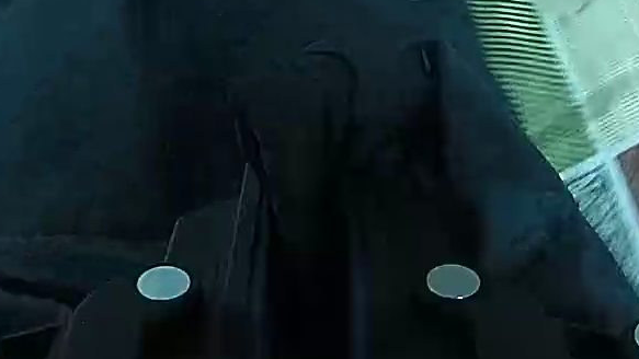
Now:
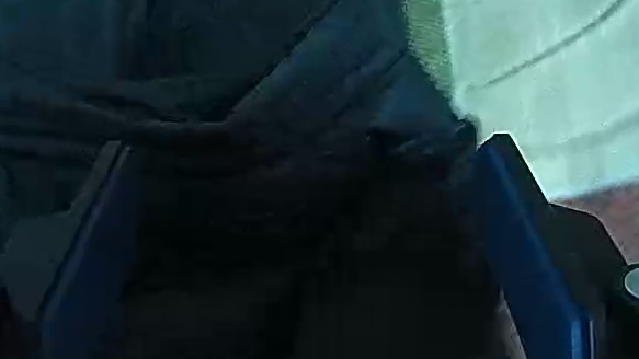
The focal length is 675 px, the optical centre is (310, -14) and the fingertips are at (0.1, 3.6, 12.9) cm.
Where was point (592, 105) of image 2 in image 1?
out of view
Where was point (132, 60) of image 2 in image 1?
[175, 103]
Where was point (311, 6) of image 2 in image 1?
out of view
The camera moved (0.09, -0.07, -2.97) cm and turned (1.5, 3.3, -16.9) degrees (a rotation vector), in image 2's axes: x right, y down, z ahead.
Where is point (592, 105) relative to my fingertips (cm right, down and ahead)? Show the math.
Same point in image 1: out of view, so can't triangulate
Estimated depth ≈ 17.4 cm
Right of the camera ≈ 7.9 cm
Down from the camera ≈ 3.3 cm
From the fingertips = (right, down, depth) - fingertips = (7.9, 3.3, 17.4) - (0.1, 3.6, 12.9) = (7.8, -0.3, 4.5) cm
Between the fingers? no
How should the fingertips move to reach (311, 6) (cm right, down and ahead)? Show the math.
Same point in image 1: out of view, so can't triangulate
Estimated depth ≈ 20.6 cm
Right of the camera = (x - centre x) · depth / focal length = (311 - 310) · 20.6 / 675 = 0.0 cm
Down from the camera = (y - centre y) · depth / focal length = (6 - (-14)) · 20.6 / 675 = 0.6 cm
From the fingertips = (right, down, depth) - fingertips = (0.0, 0.6, 20.6) - (0.1, 3.6, 12.9) = (-0.1, -3.0, 7.7) cm
Between the fingers? no
